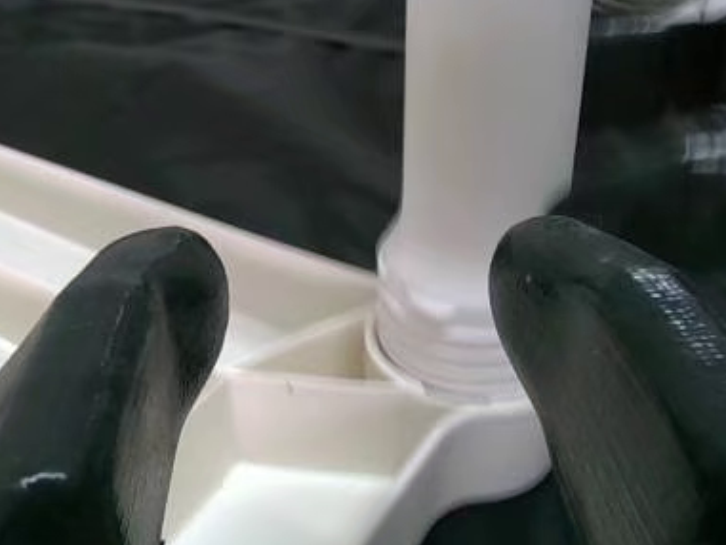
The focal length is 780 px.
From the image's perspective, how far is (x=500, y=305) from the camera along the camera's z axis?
105mm

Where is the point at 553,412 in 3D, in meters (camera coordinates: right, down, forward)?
(0.021, 0.015, 0.088)

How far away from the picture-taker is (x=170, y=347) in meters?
0.081

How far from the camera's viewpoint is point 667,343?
69 mm

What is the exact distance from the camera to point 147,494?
0.227 feet

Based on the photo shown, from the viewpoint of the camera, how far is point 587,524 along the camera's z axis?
0.261ft

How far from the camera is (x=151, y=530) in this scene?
7.2 centimetres

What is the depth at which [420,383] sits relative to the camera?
18.5cm

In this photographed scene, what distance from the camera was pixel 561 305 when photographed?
83mm

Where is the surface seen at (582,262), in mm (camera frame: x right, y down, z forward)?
(23, -1, 83)

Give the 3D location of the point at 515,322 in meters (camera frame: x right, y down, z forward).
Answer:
(0.019, 0.006, 0.099)

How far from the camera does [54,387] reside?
6.2cm
